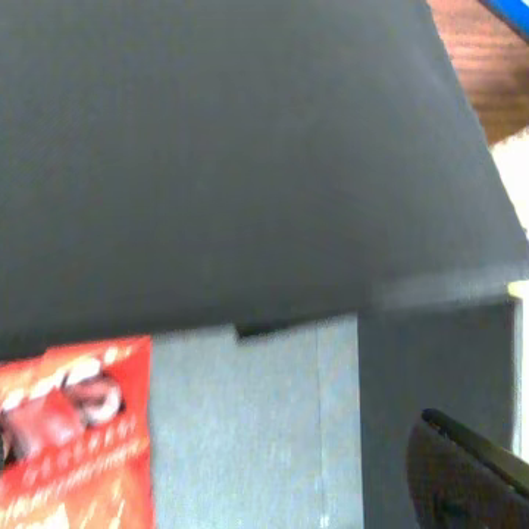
[request] Within 3cm, is the end effector aimed at the red bag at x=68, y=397? (Y/N)
[reply] N
[request] Forward gap along the gripper's axis between gripper tips and the red bag? Answer in a sentence.
[reply] The forward offset of the red bag from the gripper's fingertips along the gripper's axis is 4cm.
